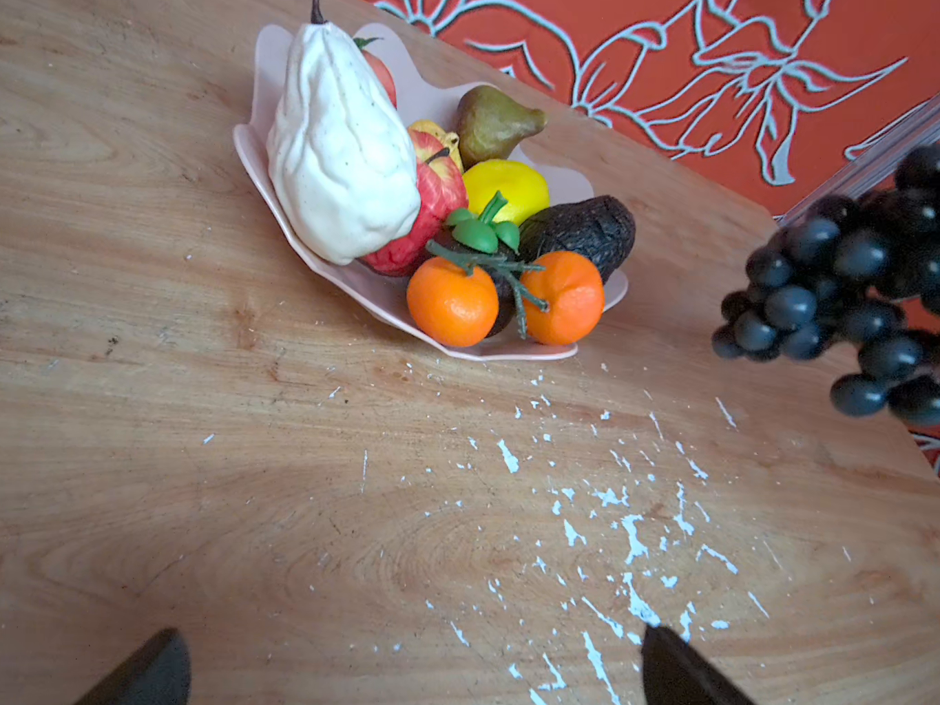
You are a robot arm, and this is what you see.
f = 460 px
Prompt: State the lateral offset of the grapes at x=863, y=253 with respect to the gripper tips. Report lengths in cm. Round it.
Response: 20 cm right.

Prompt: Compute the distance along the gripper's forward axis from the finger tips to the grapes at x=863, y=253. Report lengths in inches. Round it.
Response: ~6 in.

